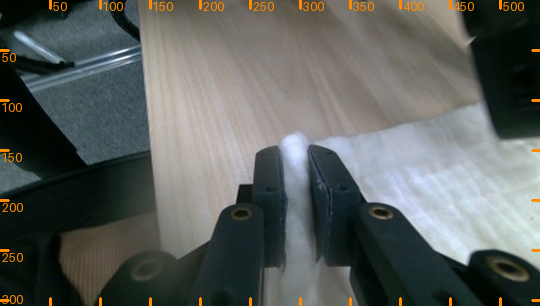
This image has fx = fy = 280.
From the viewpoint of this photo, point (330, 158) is 9.0 cm away.
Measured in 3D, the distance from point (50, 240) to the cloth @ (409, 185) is 24.3 cm.
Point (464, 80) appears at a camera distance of 13.5 cm.
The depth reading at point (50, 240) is 20.3 cm.
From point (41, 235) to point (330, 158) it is 23.8 cm.
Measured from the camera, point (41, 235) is 21.1 cm away.
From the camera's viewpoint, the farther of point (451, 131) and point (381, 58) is point (381, 58).
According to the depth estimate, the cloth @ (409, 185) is 11.0 cm from the camera.
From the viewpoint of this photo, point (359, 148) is 12.0 cm away.
